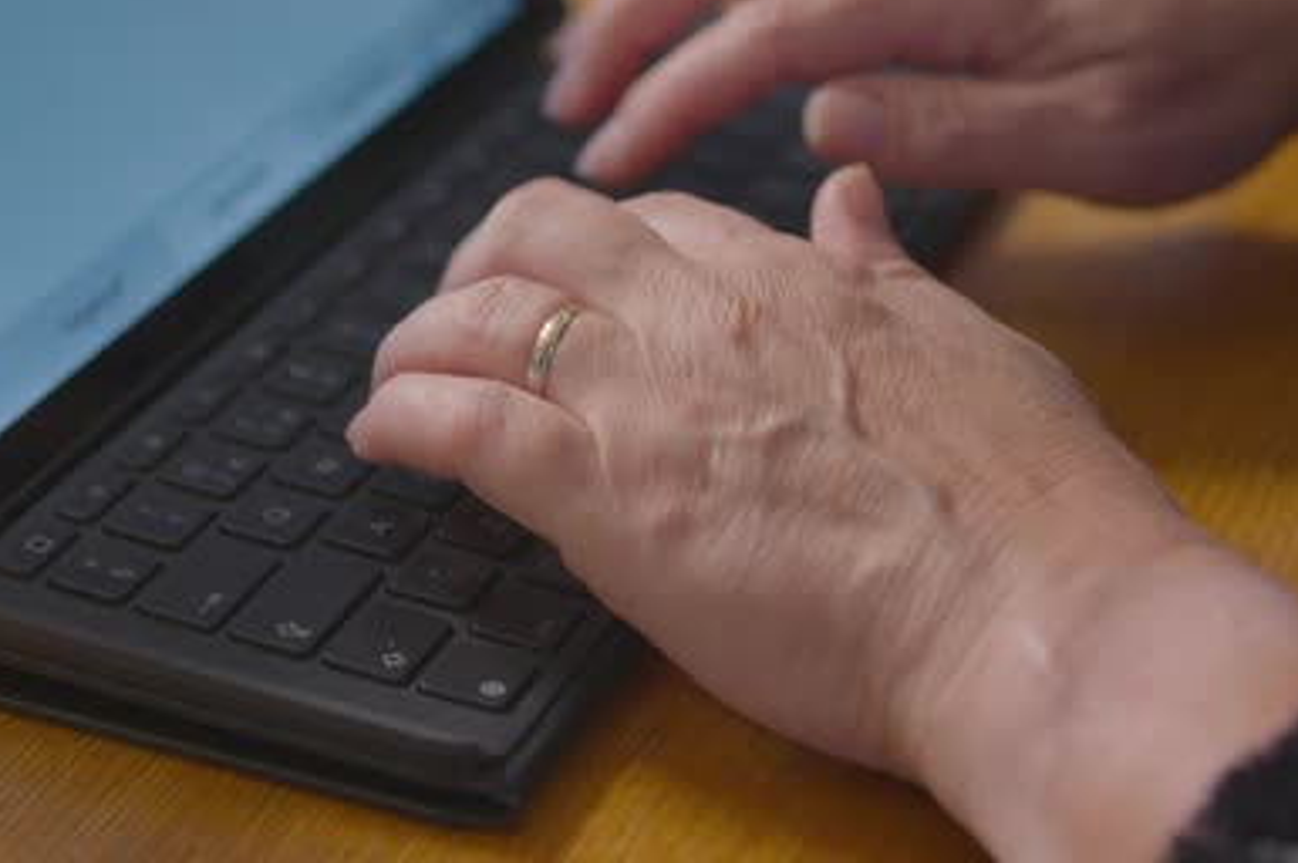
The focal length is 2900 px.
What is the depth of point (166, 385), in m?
0.514
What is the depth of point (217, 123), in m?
0.541
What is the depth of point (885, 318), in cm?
47.9
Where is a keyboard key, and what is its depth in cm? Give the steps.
Location: (305, 601)
Opposite edges: (237, 638), (372, 568)
Size in the image = √((372 - 237)² + (638 - 568)²) = 152 px
Real size ≈ 2.4 cm
Depth = focal length · real size / size in the image = 2900 · 2.4 / 152 = 45.8 cm
